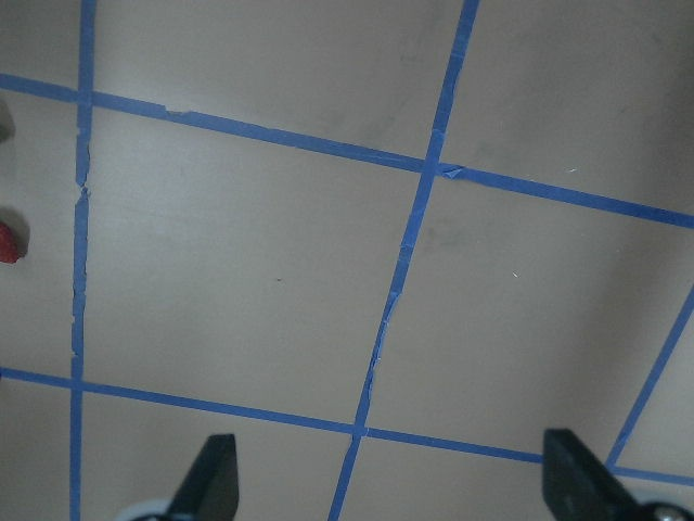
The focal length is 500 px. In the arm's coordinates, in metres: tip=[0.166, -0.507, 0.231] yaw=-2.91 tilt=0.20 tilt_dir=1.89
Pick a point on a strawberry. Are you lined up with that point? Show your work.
Strawberry: at (8, 244)
Going straight down, the gripper lands at: (361, 248)
Gap right in the picture: about -0.254 m
Gap up in the picture: about 0.015 m
Picture right, in the arm's axes = (cos(yaw), sin(yaw)) = (cos(-2.91), sin(-2.91)) = (-0.973, -0.230)
Picture up, in the arm's axes = (-sin(yaw), cos(yaw)) = (0.230, -0.973)
Move = gap right * picture right + gap up * picture up = -0.254 * (-0.973, -0.230) + 0.015 * (0.230, -0.973) = (0.251, 0.044) m
Target = tip + move = (0.166, -0.507) + (0.251, 0.044) = (0.417, -0.463) m
Length of the move = sqrt(0.251^2 + 0.044^2) = 0.255 m
Lined up (within 0.02 m)? 0.255 >= 0.02, so no
